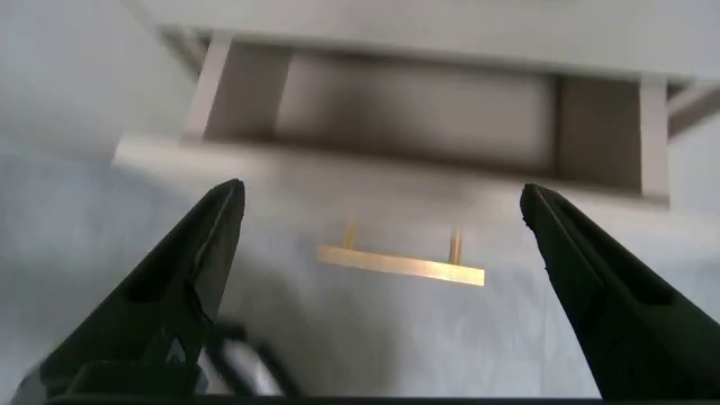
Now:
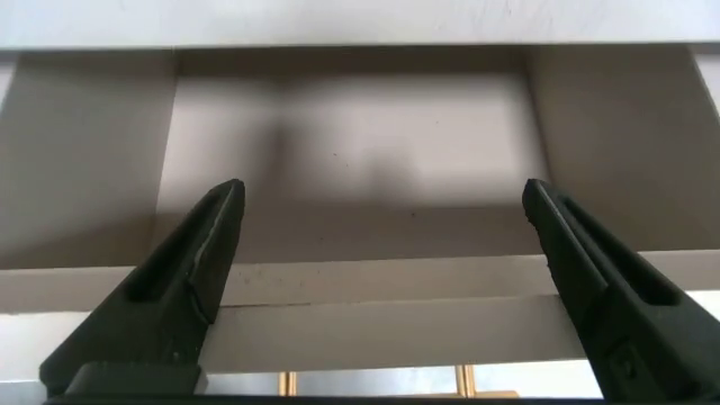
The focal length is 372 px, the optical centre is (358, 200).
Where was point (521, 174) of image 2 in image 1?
[535, 150]
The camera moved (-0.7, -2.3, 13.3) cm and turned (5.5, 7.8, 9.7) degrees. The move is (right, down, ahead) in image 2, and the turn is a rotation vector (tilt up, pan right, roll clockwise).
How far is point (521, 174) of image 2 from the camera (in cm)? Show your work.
In image 1: (535, 150)
Lens distortion: small
Without the rotation = (535, 150) rotated by (-5.5, -7.8, -9.7) degrees = (468, 164)
Disparity in x = 468 - 521 = -53 px
Pixels from centre = 468 - 358 = 110 px
Depth = (focal length × move right - pixels from centre × move ahead) / disparity = (372 × (-0.7) - 110 × 13.3) / (-53) = (-260.4 - 1463) / (-53) = -1723.4 / (-53) = 32.5 cm
